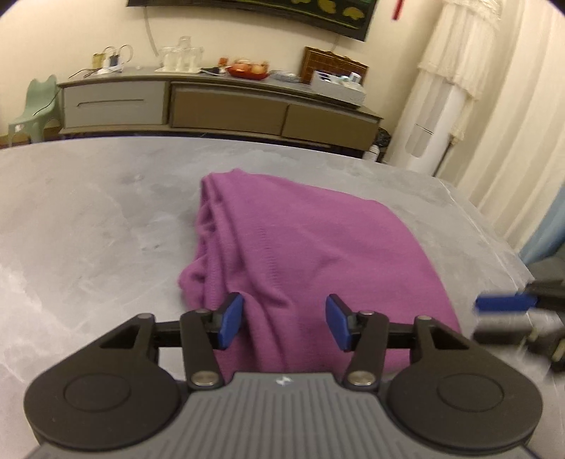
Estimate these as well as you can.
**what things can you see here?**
purple cloth, table, sideboard, curtain, green chair, gripper

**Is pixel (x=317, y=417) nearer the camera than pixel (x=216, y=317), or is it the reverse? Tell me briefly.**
It's pixel (x=317, y=417).

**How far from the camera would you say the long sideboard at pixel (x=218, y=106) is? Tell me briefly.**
Roughly 1115 millimetres.

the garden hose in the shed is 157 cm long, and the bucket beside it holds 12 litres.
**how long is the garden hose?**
the garden hose is 157 cm long.

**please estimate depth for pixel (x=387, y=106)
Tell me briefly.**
Pixel (x=387, y=106) sits about 1613 millimetres away.

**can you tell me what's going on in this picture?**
a black gripper with blue-tipped fingers is at a folded purple cloth on a pale table, with a long sideboard along the wall behind.

